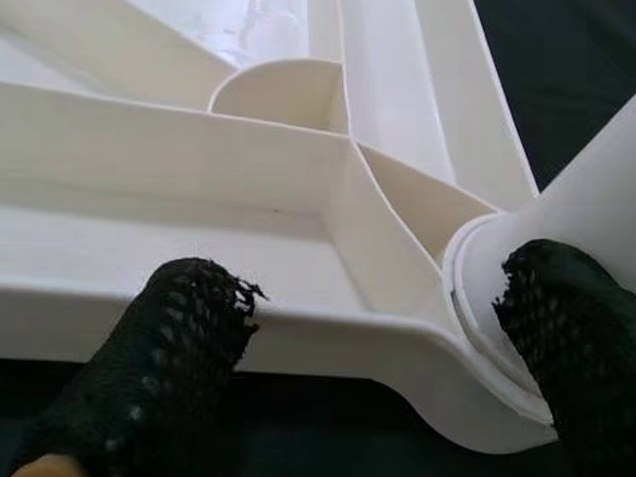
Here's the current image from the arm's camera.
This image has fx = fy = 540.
Input: Please report the distance between the lens and point (454, 279). Measure in centimetres. Just the number.
Output: 12.0
Input: Give the depth of point (548, 258) relative to the camera. Measure in centimetres. Just the number.
Output: 8.8
Input: Distance between point (576, 385) and point (473, 298) please
Measure in centimetres. Just the number.
Output: 4.2
Input: Tell me the distance between point (548, 258) and point (181, 285). Measure in centimetres. Just the number.
Output: 5.9
Input: how far away is point (271, 163) from the camera in this shot
Measure in centimetres. Just the number.
Output: 17.9
Input: What is the range offset of point (473, 298) behind point (580, 470) (centimetres)? Just the number.
Output: 4.3
